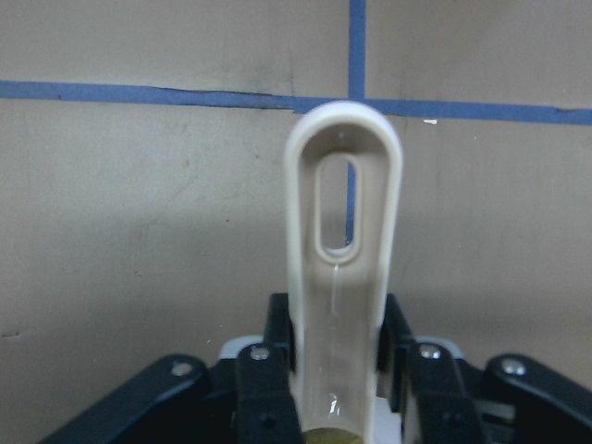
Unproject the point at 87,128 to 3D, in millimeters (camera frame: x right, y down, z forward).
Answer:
(-122, -52, 243)

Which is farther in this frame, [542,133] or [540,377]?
[542,133]

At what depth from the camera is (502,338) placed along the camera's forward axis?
0.257 meters

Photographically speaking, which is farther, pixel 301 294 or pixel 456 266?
pixel 456 266

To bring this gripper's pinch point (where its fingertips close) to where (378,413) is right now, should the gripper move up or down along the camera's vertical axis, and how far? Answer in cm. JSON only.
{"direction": "down", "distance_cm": 6.1}

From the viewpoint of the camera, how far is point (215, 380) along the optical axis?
0.108m

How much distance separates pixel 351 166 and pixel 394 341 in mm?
144

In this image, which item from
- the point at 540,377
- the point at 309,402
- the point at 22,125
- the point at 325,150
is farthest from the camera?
the point at 22,125

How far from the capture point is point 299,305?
136 millimetres

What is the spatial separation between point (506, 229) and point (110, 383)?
246 millimetres

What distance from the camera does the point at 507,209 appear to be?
10.08 inches

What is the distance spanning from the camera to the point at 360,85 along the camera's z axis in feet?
0.823

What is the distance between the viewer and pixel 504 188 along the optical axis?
25.6 centimetres

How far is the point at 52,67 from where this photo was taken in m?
0.242

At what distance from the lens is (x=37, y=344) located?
24.3cm

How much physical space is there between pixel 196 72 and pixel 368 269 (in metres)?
0.163

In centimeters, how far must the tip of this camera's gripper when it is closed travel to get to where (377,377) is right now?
2.6

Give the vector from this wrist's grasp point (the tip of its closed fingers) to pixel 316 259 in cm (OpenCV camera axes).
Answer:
(-0.7, -2.5, -1.0)

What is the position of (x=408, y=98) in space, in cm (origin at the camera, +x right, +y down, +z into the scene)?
(6.1, -7.1, 25.2)

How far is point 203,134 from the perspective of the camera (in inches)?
9.70

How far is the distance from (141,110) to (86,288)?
105mm

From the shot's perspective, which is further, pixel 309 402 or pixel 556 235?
pixel 556 235

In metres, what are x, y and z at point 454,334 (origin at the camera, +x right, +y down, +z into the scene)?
(0.089, 0.068, 0.255)

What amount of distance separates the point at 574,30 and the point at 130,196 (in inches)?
10.98

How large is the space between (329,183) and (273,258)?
0.178ft

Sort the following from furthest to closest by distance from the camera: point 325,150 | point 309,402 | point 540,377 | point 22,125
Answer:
point 22,125
point 309,402
point 325,150
point 540,377

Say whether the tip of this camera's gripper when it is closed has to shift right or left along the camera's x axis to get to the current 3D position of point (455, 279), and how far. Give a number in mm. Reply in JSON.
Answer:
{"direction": "right", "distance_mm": 78}
